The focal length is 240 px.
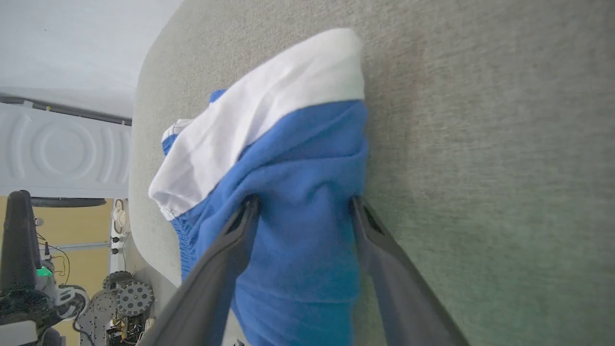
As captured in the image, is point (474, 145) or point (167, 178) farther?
point (167, 178)

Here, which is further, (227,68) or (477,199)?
(227,68)

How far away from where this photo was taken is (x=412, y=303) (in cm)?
6.1

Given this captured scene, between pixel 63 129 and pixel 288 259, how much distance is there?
1.83 metres

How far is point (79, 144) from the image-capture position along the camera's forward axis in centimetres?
134.6

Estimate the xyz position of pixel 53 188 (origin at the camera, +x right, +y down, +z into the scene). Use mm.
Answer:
(-1441, 91, 1293)

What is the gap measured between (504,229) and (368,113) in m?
0.07

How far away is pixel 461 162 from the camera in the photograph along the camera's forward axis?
0.09 metres

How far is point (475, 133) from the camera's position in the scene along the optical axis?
0.09m

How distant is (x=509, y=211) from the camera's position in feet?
0.27

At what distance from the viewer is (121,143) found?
148.9 centimetres

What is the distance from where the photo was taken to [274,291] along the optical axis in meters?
0.11

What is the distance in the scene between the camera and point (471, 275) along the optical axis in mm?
89

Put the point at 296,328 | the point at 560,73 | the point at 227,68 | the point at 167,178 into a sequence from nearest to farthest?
the point at 560,73, the point at 296,328, the point at 167,178, the point at 227,68

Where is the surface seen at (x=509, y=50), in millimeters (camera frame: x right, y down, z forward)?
(74, -45, 83)

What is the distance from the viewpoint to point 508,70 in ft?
0.27

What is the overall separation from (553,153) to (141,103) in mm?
580

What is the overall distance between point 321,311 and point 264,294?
0.03m

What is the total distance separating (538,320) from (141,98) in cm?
60.3

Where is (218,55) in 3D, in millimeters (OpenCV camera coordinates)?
(-85, -115, 230)

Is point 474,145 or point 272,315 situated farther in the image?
point 272,315

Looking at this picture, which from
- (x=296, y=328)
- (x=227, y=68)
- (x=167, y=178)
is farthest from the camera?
(x=227, y=68)

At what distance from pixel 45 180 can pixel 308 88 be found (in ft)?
6.12
